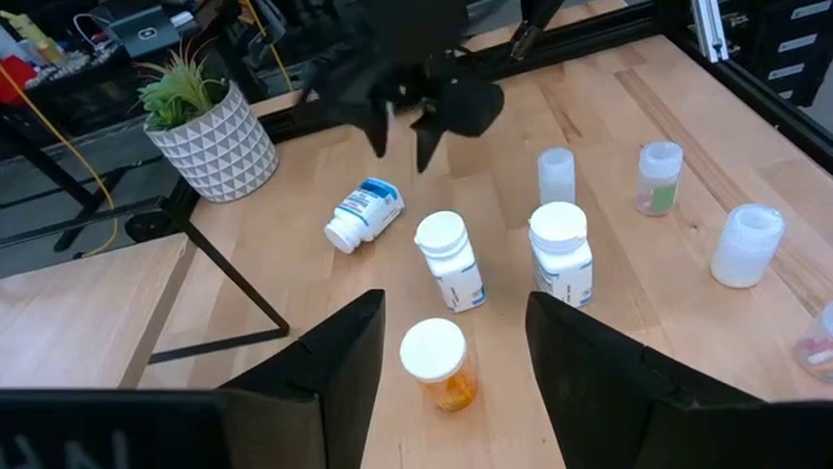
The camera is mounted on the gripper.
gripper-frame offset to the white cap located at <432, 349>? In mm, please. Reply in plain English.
Head 2 mm left, 113 mm down and 147 mm forward.
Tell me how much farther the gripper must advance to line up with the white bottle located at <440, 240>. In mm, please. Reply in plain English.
Something like 210 mm.
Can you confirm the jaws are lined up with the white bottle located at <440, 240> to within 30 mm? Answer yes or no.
no
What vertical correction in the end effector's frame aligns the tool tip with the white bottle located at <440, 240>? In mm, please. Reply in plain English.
For the arm to point straight at the white bottle located at <440, 240>, its up/down shift in the tool frame is 57 mm down.
